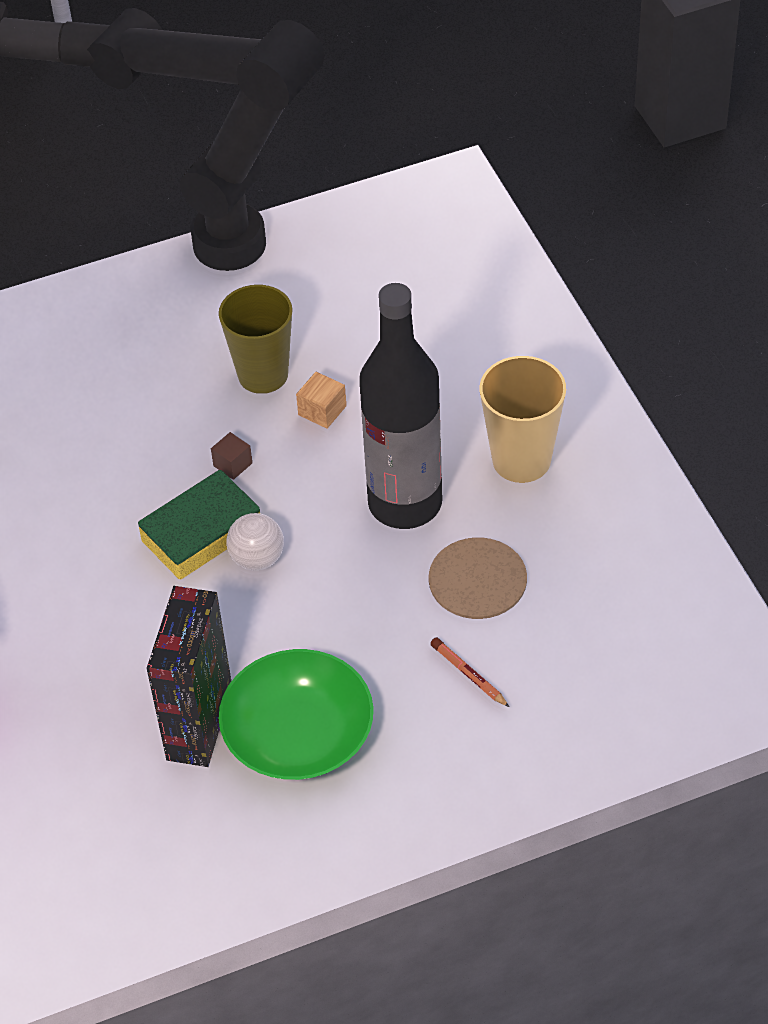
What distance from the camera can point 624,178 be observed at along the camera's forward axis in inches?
135.83

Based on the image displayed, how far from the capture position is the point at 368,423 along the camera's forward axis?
7.089 feet

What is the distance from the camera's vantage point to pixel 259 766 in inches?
81.85

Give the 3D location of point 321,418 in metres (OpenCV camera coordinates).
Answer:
(-0.065, -0.097, 2.342)

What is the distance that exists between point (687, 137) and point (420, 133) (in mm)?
415

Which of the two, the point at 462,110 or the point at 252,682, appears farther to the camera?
the point at 462,110

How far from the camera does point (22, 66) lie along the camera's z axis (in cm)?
366.4

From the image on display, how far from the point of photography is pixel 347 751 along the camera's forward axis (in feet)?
6.846

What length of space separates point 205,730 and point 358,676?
15.6 centimetres

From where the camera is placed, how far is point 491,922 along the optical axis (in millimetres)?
1829

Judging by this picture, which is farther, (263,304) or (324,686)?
(263,304)

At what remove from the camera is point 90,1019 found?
1704 mm

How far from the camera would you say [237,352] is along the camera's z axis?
2.332m

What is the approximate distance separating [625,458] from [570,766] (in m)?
0.375

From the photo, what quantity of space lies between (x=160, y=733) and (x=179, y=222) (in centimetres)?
150.6

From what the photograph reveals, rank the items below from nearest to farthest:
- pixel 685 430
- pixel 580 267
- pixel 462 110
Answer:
pixel 685 430, pixel 580 267, pixel 462 110

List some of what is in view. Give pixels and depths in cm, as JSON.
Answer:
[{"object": "sponge", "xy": [195, 523], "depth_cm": 224.1}, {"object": "ball", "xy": [255, 541], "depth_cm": 219.9}]

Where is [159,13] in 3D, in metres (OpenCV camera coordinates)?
(-0.372, -0.826, 3.733)
